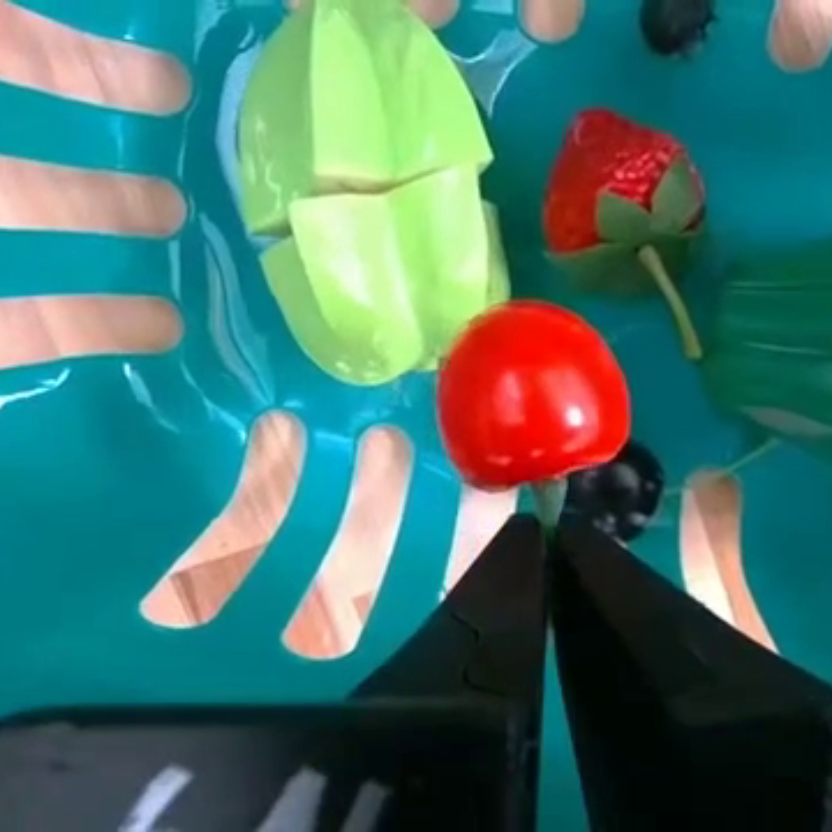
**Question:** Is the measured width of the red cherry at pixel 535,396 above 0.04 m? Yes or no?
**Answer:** No.

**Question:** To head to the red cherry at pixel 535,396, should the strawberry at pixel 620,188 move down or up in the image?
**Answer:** Down.

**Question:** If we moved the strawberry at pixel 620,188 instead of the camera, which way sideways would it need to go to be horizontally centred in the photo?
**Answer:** Left.

